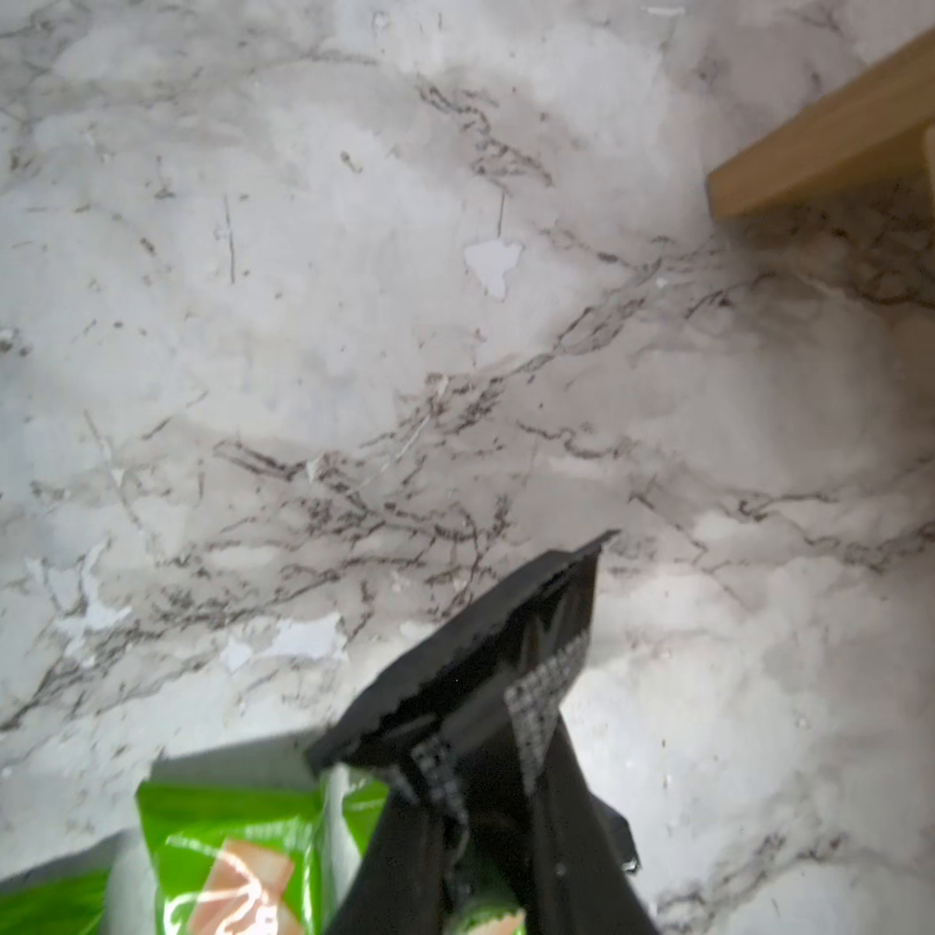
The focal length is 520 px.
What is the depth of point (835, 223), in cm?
15.2
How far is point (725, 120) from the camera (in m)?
0.147
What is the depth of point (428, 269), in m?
0.140
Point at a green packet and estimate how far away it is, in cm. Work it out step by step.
Location: (232, 842)
Opposite edges: (151, 858), (319, 858)
Size in pixels = 319 - 151 = 168 px
True size ~ 4.0 cm
Distance = focal length * true size / size in pixels = 520 * 4.0 / 168 = 12.4 cm
